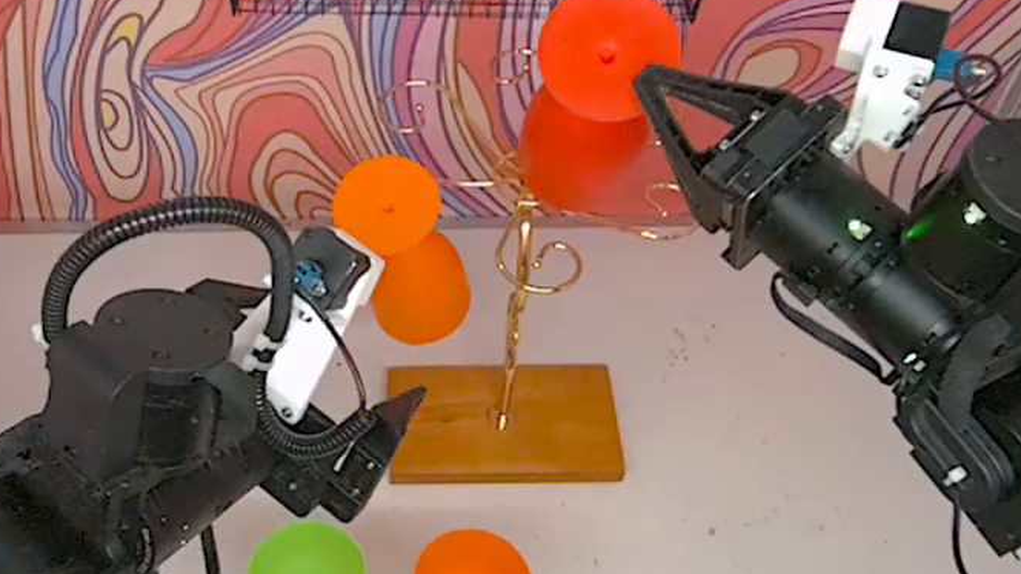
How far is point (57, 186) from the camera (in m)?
1.236
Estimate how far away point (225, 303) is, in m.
0.584
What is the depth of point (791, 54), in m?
1.141
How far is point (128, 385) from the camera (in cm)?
43.2
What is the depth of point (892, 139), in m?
0.553
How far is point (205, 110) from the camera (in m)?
1.174
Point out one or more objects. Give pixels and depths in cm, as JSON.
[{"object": "green wine glass", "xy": [312, 573], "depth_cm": 83.7}]
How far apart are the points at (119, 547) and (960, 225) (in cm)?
36.6
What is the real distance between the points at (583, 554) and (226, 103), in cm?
57.7
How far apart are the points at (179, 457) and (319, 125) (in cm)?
76.9
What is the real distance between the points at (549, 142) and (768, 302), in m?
0.223
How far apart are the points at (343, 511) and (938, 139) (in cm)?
93.4
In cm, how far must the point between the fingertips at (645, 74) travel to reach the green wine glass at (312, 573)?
44.0
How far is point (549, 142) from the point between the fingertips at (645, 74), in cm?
13.4
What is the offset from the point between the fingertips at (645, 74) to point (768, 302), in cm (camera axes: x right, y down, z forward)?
4.8, 12.1, -4.8
